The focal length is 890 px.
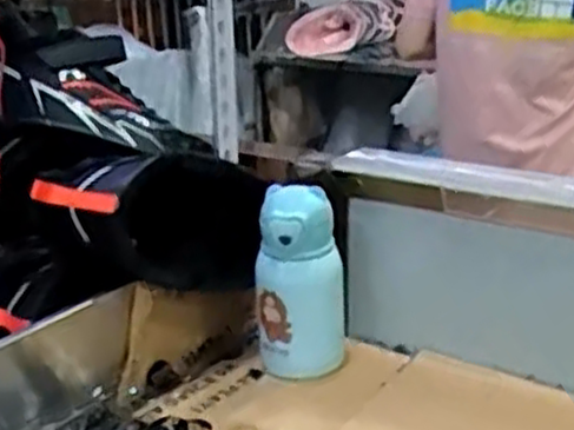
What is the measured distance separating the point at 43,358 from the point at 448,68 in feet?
3.775

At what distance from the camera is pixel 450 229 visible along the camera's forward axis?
777mm

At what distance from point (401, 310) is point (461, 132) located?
0.862 meters

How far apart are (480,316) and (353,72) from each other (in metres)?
1.649

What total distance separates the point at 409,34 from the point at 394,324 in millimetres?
941

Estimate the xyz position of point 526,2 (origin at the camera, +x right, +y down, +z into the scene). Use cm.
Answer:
(41.4, -36.7, 152.9)

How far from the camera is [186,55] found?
2.577 meters

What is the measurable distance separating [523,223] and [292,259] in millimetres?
198

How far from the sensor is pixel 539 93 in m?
1.536

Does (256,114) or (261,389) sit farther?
(256,114)

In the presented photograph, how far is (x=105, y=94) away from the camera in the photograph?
2.644 feet

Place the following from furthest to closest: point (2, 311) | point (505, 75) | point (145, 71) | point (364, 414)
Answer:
point (145, 71) → point (505, 75) → point (2, 311) → point (364, 414)

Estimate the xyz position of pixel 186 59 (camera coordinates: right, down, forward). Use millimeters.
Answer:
(-283, -443, 2586)

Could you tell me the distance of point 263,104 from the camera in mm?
2610

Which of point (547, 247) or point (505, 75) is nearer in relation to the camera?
point (547, 247)

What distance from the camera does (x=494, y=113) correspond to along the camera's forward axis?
1577 millimetres

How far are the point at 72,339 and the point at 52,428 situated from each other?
0.074m

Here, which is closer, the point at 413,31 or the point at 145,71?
the point at 413,31

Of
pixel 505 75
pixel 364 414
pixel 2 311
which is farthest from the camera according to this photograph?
pixel 505 75

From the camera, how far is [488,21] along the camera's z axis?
1.558 meters

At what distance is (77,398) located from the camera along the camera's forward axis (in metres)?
0.754

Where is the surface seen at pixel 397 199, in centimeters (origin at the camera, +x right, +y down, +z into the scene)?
(10.1, -1.4, 81.1)

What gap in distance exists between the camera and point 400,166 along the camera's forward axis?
0.810m
